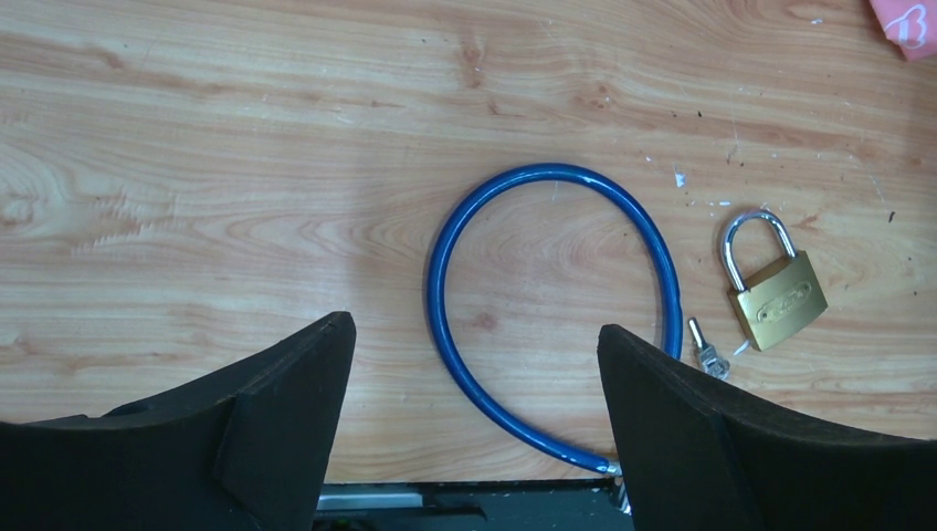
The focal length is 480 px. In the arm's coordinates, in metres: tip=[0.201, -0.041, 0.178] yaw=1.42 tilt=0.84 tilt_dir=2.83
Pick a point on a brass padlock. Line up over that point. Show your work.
Brass padlock: pixel (780, 301)
Where the gripper would land: (431, 285)
Error right in the image ≈ 0.258 m
Error up in the image ≈ -0.009 m
Image right, in the arm's axes = (cos(yaw), sin(yaw)) = (cos(1.42), sin(1.42)) = (0.150, 0.989)
Image up, in the arm's axes = (-sin(yaw), cos(yaw)) = (-0.989, 0.150)
Move = error right * image right + error up * image up = 0.258 * (0.150, 0.989) + (-0.009) * (-0.989, 0.150) = (0.048, 0.254) m
New position = tip + move = (0.201, -0.041) + (0.048, 0.254) = (0.249, 0.213) m
Distance to move = sqrt(0.048^2 + 0.254^2) = 0.258 m
Lined up to begin with (within 0.02 m)? 0.258 >= 0.02, so no
